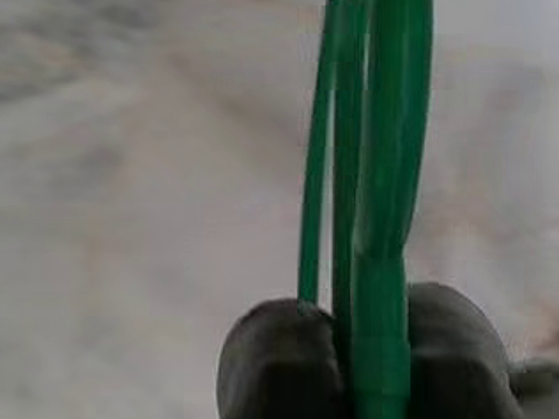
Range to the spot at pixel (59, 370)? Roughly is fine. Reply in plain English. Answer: That's 67cm.
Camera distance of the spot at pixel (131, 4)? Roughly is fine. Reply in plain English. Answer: Maybe 65cm.
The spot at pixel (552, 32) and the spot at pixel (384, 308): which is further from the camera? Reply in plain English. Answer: The spot at pixel (552, 32) sits farther back.
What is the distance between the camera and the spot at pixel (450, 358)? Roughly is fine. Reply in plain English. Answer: Looks like 7cm.
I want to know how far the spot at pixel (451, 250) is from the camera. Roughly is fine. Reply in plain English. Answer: I'd estimate 61cm.
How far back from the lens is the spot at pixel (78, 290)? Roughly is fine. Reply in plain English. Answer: Estimated at 67cm.
